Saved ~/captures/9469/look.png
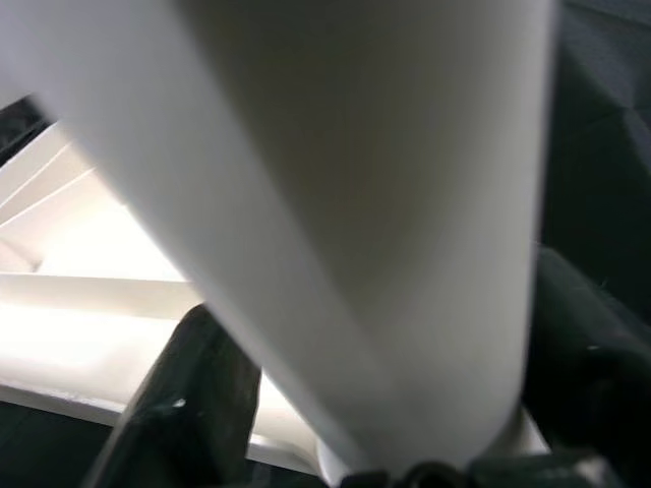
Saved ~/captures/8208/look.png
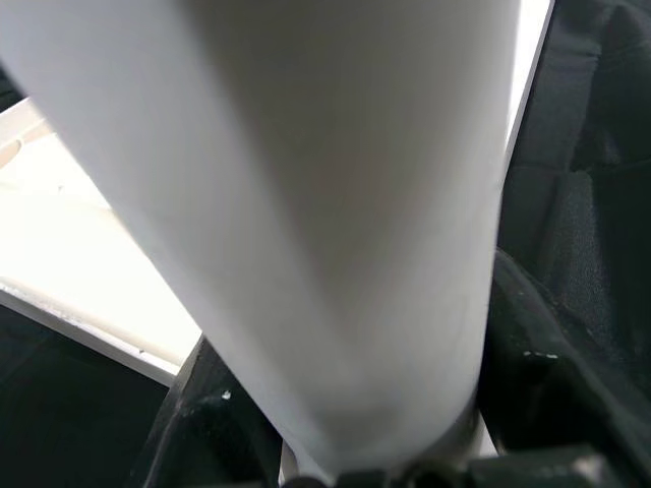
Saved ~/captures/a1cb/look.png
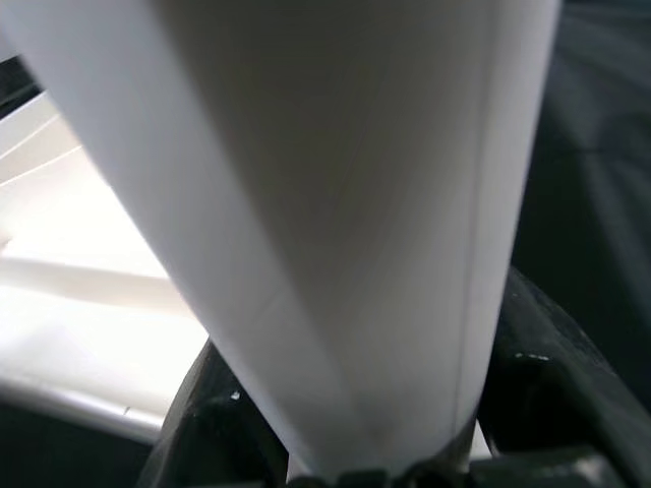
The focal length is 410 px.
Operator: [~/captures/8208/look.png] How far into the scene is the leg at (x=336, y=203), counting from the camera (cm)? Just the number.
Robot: 5.3
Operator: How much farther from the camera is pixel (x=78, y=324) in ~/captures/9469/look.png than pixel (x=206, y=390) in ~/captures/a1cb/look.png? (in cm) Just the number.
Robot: 16.3
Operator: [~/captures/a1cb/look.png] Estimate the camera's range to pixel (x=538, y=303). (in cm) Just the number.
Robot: 6.7
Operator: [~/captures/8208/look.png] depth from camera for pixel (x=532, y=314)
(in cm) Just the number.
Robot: 6.0
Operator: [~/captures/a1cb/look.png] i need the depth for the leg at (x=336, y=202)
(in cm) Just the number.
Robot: 4.9
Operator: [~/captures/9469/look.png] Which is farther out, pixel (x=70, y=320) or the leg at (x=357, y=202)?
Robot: pixel (x=70, y=320)
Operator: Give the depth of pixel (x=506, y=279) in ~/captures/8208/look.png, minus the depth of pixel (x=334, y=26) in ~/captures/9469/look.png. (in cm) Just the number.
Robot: 2.3
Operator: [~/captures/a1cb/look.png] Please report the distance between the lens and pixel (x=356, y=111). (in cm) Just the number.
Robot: 4.4
